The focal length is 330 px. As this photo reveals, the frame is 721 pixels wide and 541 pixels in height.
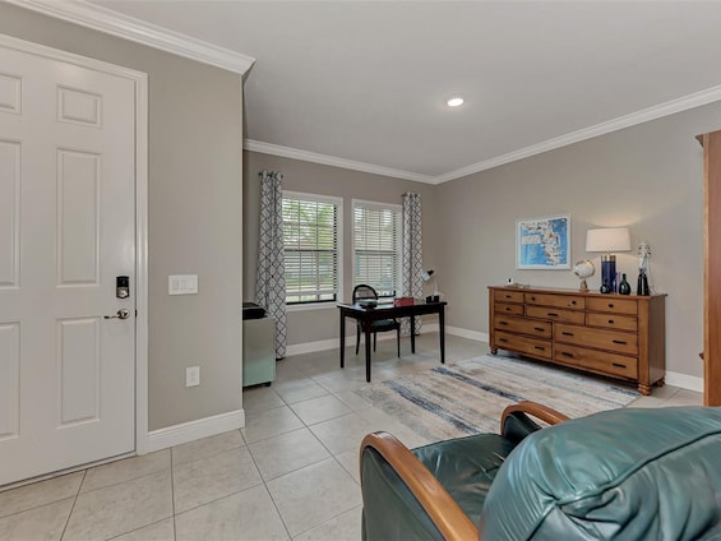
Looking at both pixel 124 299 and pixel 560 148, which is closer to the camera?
pixel 124 299

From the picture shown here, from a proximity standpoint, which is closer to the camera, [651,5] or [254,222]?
[651,5]

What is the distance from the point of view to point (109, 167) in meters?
1.96

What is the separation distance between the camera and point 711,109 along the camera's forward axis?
9.42 ft

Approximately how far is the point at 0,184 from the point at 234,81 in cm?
148

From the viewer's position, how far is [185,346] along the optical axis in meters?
2.22

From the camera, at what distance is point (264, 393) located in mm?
3041

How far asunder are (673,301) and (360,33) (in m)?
3.59

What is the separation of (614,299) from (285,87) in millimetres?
3507

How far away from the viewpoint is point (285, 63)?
246 centimetres

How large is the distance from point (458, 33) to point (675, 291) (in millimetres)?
3036

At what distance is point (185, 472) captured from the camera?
1.90 m

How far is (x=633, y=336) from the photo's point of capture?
2969 millimetres

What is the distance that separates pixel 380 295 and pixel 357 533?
12.6 feet

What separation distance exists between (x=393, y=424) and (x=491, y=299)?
240cm

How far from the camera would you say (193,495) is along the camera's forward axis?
1712mm

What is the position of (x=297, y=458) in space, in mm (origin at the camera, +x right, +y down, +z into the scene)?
(-382, 1152, 2040)

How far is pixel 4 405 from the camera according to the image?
68.6 inches

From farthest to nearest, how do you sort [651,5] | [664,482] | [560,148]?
[560,148] → [651,5] → [664,482]

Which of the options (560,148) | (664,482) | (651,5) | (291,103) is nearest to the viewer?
(664,482)

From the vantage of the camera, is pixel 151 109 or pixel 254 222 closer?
pixel 151 109

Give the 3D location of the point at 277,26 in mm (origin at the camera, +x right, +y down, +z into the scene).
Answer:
(-517, -1525, 2082)

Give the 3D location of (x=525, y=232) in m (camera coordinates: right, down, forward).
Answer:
(2.16, -0.49, 4.37)
